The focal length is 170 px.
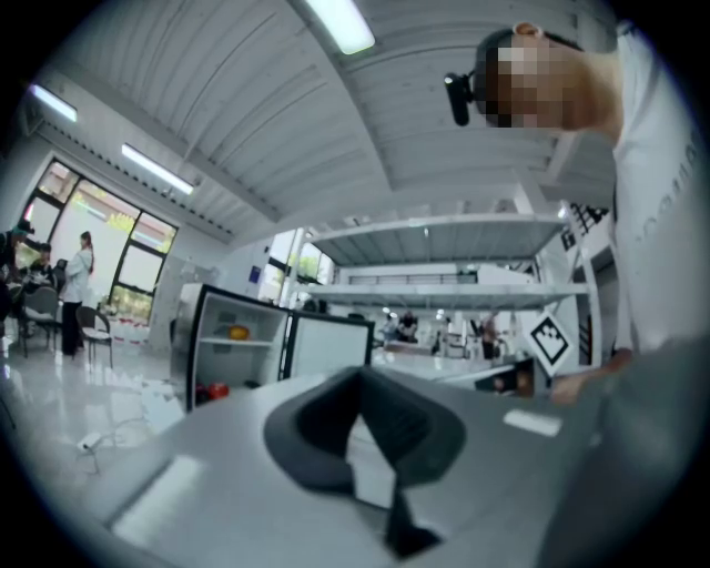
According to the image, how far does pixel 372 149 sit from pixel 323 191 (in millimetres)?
1040

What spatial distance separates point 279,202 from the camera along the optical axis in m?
2.349

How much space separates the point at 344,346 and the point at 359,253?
2.999 ft

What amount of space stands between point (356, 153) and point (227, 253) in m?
3.675

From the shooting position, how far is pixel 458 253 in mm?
1216

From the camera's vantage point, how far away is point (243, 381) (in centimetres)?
68.0

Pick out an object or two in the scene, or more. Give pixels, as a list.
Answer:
- fridge (233, 344)

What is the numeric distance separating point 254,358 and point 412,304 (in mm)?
1157

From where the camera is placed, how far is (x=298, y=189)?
2065mm

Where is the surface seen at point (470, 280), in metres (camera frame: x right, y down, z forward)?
(3.355, -0.124, 4.353)

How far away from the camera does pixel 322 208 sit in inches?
87.39

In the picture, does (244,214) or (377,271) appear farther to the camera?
(377,271)

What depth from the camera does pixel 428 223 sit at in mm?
907

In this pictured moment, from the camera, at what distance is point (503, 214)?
726 millimetres

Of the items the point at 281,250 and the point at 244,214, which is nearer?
the point at 244,214

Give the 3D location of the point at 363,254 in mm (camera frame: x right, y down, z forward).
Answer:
(61, -271, 1499)

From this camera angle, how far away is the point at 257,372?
0.708 metres

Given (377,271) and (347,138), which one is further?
(377,271)
